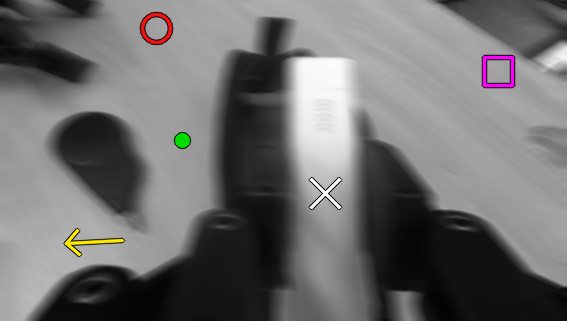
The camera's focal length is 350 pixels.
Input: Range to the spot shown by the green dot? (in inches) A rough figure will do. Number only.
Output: 11
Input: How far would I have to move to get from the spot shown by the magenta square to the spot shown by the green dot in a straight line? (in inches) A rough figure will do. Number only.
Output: 13
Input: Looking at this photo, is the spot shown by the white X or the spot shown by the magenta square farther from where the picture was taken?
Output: spot shown by the magenta square
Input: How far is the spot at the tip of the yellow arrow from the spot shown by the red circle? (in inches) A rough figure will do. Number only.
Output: 9
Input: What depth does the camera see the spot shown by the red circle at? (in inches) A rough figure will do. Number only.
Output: 14
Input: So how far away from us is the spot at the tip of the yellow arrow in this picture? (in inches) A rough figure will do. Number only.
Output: 9
